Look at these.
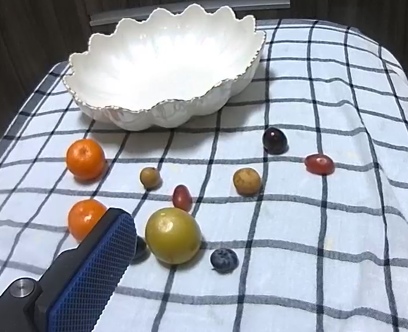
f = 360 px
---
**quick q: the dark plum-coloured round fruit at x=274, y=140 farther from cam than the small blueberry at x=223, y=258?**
yes

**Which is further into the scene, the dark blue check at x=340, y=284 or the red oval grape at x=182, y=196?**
red oval grape

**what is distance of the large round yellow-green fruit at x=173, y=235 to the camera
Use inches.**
11.5

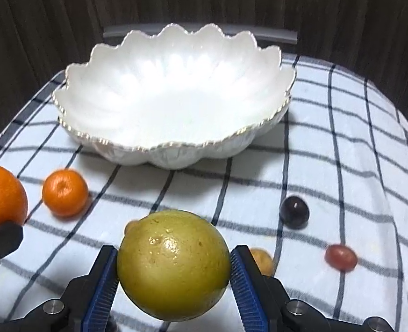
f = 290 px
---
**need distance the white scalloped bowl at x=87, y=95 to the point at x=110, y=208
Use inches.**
6.6

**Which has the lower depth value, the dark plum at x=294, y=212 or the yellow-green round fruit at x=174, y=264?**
yellow-green round fruit

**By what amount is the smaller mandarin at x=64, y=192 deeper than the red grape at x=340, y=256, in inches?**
1.5

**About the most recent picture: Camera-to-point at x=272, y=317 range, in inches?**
2.8

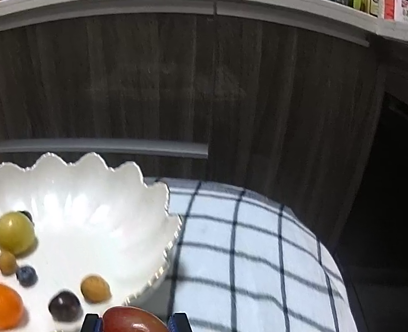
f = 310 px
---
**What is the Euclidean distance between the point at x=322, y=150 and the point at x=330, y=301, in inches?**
20.5

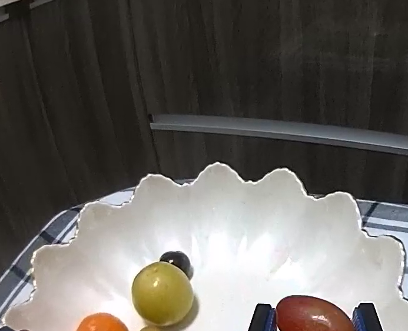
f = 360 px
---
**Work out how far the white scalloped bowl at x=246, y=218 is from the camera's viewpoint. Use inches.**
12.5

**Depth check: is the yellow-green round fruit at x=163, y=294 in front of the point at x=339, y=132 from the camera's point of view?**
yes

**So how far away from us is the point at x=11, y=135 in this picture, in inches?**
34.8

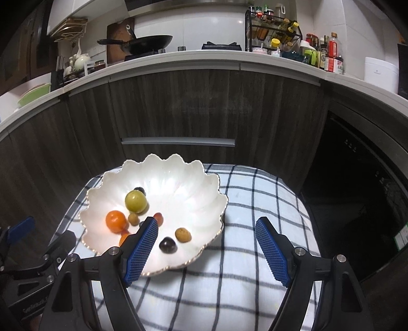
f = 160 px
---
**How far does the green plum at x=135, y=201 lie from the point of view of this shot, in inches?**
11.4

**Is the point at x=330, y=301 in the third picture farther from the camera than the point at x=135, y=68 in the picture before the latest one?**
no

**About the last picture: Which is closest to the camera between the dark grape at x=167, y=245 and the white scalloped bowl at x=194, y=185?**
dark grape

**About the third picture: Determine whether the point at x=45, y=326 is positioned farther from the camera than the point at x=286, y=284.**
no

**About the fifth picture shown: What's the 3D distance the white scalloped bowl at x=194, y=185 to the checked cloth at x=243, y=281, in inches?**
8.7

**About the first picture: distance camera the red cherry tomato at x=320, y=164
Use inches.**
13.5

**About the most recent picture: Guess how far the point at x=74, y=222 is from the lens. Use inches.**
10.7

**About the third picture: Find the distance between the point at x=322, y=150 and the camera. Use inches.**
29.2

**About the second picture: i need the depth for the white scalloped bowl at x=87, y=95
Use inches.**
13.7

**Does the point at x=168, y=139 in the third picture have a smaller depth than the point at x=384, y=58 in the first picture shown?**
no

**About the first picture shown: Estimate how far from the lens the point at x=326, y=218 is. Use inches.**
12.2

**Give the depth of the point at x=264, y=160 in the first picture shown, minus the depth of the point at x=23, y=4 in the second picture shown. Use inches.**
-14.4

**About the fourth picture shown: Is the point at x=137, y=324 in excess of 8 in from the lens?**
yes

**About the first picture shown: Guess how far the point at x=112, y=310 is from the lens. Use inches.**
11.4

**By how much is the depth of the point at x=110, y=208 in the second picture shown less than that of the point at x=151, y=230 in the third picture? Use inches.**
1.6

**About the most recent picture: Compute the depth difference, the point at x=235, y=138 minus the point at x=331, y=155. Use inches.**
8.0

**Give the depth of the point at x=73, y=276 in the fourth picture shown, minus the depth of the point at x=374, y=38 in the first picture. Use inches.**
-23.0

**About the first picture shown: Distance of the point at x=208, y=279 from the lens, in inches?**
11.6

